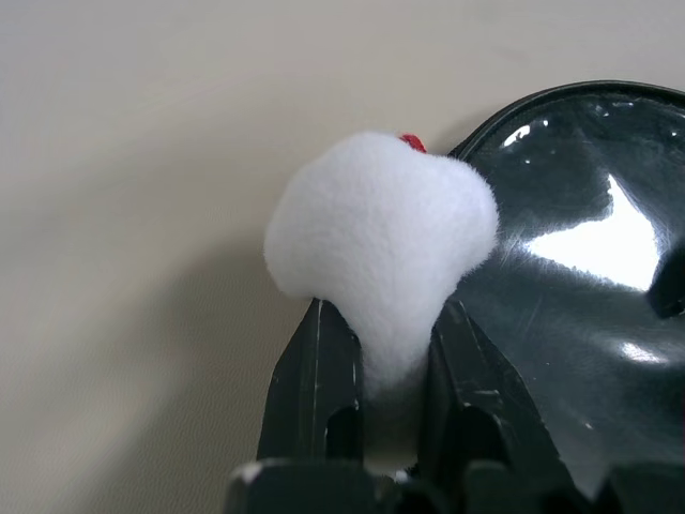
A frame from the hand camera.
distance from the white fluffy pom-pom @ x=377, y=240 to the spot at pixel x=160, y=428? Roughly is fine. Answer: Around 7 centimetres, point to point.
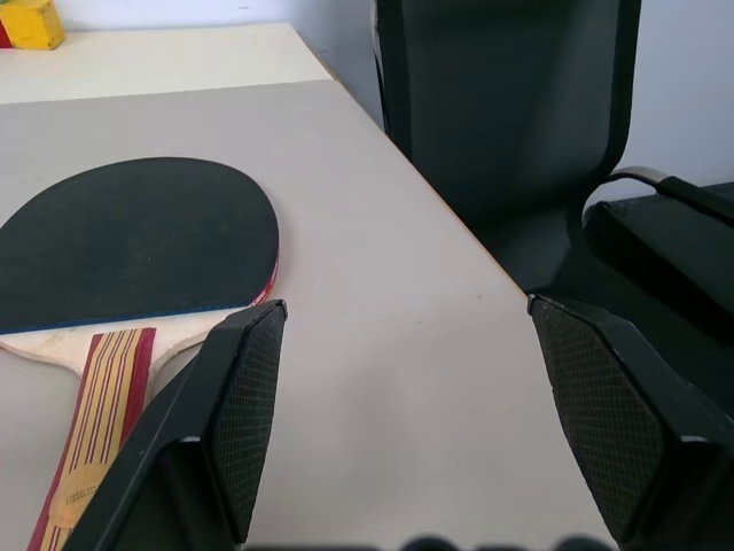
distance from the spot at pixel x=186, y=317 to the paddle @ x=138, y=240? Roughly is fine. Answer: Around 7 centimetres, point to point.
